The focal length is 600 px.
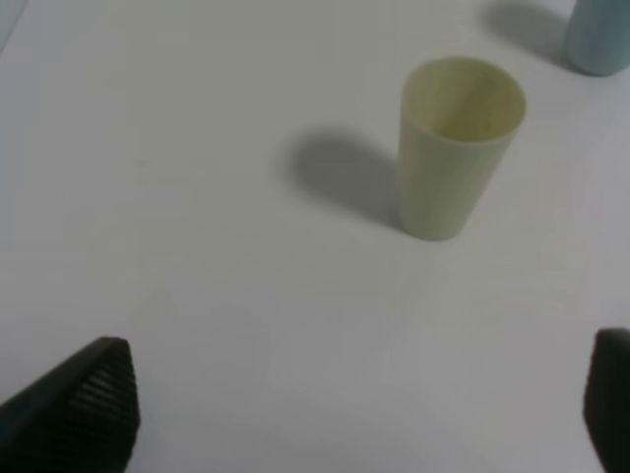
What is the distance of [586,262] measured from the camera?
369mm

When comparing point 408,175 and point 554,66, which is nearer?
point 408,175

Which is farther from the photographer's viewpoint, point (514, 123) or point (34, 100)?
point (34, 100)

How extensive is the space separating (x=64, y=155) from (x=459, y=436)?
0.31m

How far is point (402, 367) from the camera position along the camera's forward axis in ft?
1.05

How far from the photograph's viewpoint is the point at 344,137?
1.410ft

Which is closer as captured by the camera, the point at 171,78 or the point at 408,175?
the point at 408,175

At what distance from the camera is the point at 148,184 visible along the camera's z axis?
1.290 feet

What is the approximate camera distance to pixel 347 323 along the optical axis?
0.34 metres

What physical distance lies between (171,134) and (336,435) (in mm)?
242

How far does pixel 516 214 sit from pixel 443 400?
0.473 ft

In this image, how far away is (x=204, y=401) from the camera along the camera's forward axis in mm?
304

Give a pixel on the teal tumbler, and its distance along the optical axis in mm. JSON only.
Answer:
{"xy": [601, 34], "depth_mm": 451}

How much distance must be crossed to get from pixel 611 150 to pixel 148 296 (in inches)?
13.20

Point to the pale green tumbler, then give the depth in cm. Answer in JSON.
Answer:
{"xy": [457, 147], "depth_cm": 29.3}

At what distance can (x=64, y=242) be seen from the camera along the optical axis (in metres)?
0.36

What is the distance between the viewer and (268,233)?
14.68 inches

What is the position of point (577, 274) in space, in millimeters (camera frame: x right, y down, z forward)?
(155, 21, 364)

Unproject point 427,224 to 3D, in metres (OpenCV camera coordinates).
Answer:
(0.065, -0.010, 0.361)
